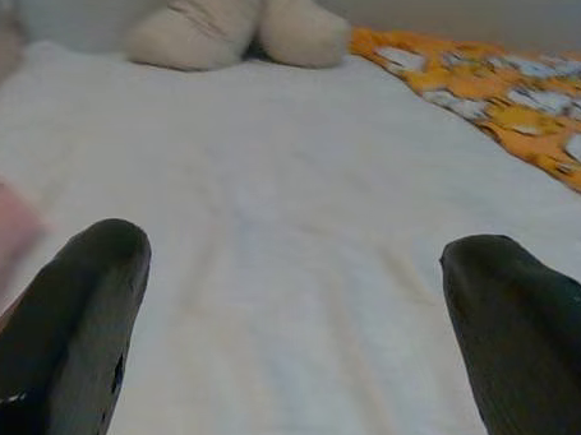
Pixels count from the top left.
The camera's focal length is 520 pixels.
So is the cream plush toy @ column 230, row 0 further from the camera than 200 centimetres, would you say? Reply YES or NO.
NO.

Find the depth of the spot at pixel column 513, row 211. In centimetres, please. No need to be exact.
Approximately 59 centimetres.

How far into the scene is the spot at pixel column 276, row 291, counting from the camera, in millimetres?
Approximately 418 millimetres.

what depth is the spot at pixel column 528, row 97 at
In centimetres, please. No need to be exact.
Approximately 96 centimetres.

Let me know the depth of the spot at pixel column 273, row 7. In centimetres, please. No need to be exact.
Approximately 104 centimetres.

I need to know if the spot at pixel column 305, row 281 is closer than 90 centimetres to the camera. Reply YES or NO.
YES.

